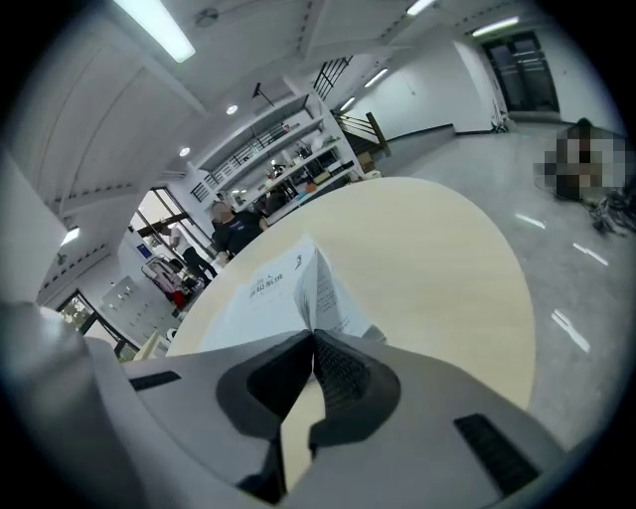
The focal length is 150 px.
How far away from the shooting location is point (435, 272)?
0.401 feet

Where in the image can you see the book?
(269, 289)

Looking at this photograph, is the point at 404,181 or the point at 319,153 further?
the point at 319,153

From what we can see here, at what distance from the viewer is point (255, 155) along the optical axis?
1.656m

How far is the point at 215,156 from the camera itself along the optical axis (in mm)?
1617

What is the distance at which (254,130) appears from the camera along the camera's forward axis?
1.694 metres

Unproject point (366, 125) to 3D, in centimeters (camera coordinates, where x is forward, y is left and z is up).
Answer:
(394.7, -174.4, 447.8)

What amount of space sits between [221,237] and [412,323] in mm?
1796

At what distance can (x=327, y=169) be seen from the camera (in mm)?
1948

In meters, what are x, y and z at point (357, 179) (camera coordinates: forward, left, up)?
(2.251, -0.701, 1.295)

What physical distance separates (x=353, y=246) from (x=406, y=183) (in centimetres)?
22.8

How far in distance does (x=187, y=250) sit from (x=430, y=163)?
17.139 feet

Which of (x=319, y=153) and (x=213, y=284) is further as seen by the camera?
(x=319, y=153)

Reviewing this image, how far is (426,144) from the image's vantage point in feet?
9.696

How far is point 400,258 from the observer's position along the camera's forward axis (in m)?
0.161

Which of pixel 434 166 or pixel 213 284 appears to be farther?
pixel 434 166

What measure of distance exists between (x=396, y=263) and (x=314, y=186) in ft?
6.900

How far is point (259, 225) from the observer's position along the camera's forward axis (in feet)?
5.337
